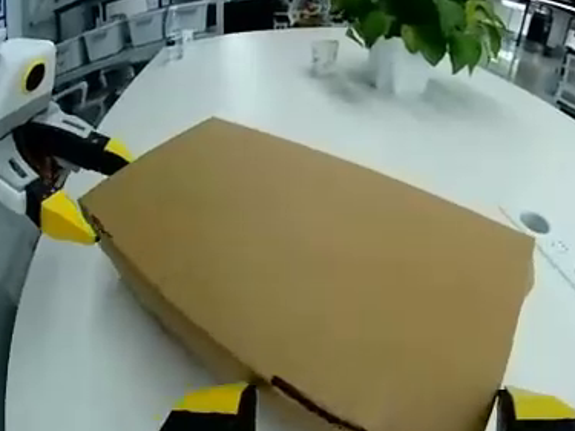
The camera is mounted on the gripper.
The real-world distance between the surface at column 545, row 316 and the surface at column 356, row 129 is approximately 15 in.
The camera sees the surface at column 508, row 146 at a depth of 18 in.
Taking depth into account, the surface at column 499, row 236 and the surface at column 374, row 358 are 4 in apart.
